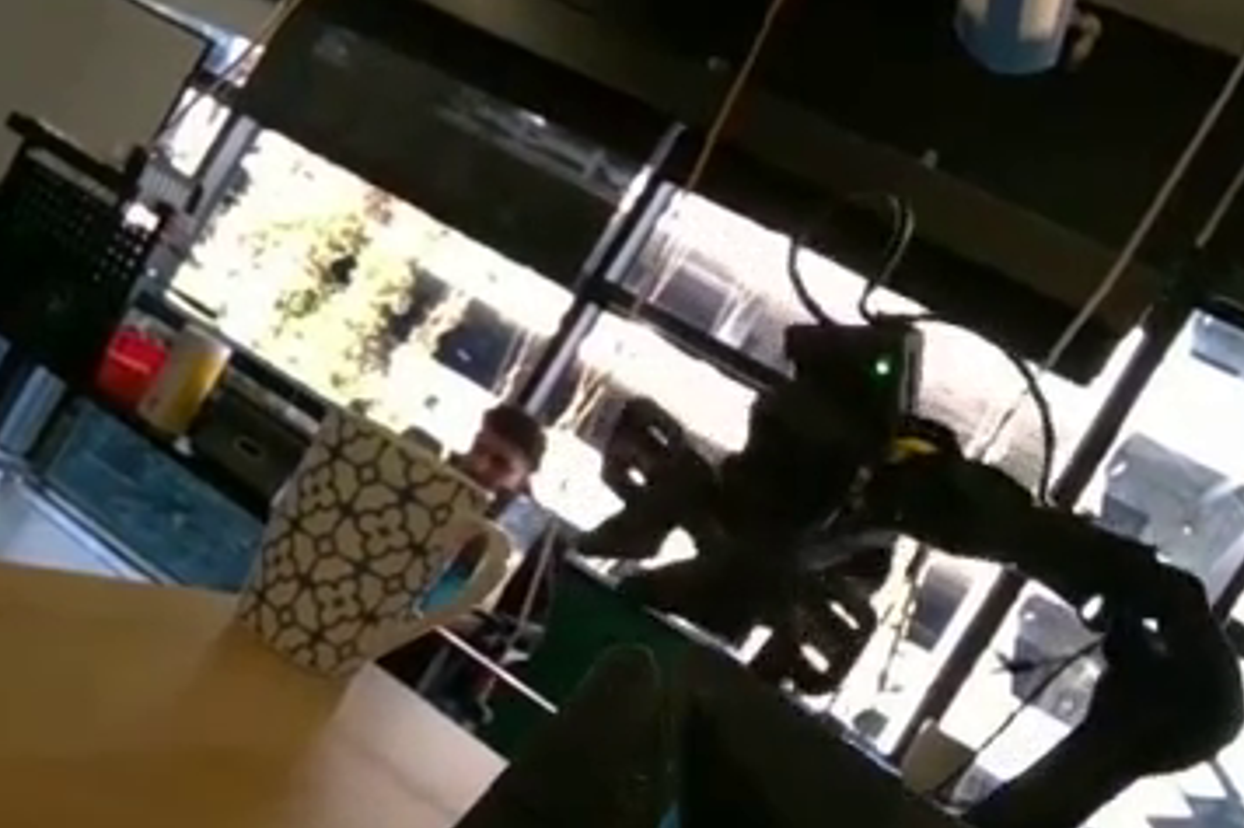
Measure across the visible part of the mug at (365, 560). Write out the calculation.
True size ≈ 9.4 cm
Endpoints: (274, 501), (453, 617)
Apparent size = sqrt((453 - 274)^2 + (617 - 501)^2) = 213 px
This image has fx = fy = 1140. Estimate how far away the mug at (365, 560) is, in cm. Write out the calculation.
Depth = focal length * true size / apparent size = 1140 * 9.4 / 213 = 50.3 cm
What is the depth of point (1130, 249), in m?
2.90
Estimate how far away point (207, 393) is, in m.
2.13
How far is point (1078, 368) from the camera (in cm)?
299.8
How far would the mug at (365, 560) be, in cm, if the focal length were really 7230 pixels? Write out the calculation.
Depth = focal length * true size / apparent size = 7230 * 9.4 / 213 = 319.1 cm
